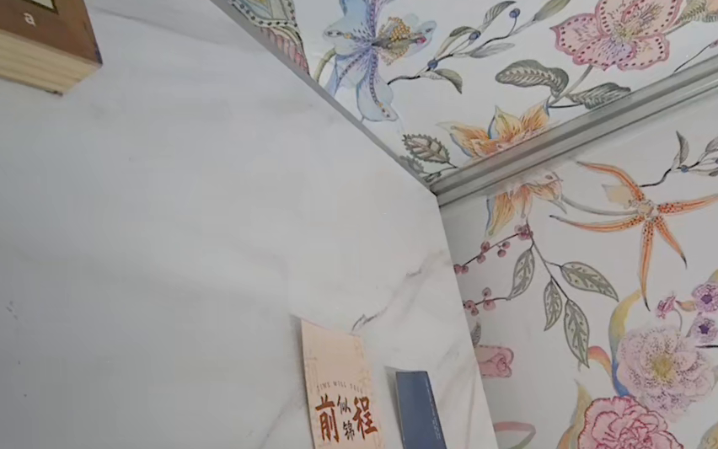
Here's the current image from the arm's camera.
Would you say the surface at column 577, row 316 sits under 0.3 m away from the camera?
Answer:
nope
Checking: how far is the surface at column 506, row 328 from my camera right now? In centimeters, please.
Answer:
79.0 cm
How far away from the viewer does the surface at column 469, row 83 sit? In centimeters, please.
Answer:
70.7 cm
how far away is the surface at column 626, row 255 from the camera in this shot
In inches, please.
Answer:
28.8 in
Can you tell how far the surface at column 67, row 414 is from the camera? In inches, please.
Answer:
9.7 in
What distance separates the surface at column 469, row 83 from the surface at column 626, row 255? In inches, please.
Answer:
11.9 in
